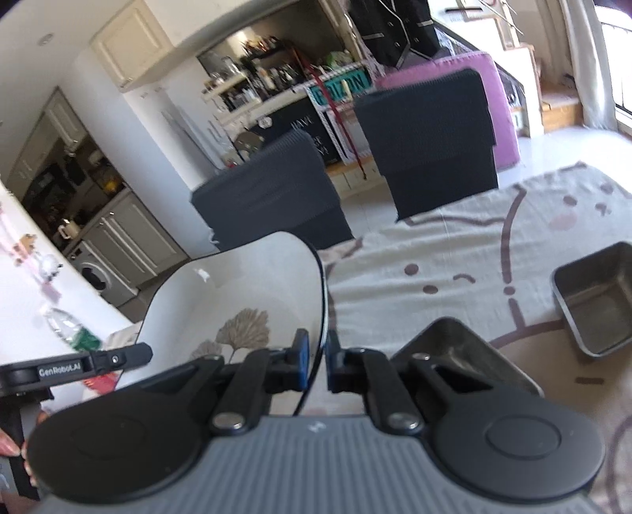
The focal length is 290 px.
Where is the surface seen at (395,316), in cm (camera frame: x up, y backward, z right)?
(-5.7, -34.5, 9.8)

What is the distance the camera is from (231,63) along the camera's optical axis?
148.8 centimetres

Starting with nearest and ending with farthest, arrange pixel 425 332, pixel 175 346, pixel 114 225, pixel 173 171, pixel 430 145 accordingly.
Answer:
1. pixel 175 346
2. pixel 425 332
3. pixel 430 145
4. pixel 173 171
5. pixel 114 225

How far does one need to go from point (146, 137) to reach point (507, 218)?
2065mm

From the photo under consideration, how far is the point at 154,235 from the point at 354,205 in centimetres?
162.6

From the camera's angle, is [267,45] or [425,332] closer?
[425,332]

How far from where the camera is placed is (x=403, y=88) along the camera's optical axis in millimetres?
680

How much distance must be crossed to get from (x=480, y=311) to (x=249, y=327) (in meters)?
0.254

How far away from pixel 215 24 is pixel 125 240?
6.132 ft

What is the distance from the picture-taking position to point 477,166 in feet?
2.648

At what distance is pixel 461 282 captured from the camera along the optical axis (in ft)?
1.086

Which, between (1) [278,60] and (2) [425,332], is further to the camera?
(1) [278,60]

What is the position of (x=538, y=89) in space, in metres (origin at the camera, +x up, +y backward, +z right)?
(1.365, -1.428, 1.699)

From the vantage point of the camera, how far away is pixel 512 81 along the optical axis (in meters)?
1.364

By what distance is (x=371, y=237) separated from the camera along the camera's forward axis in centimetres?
45.7

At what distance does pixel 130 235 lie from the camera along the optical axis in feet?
7.121

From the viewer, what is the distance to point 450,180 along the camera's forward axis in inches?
33.83
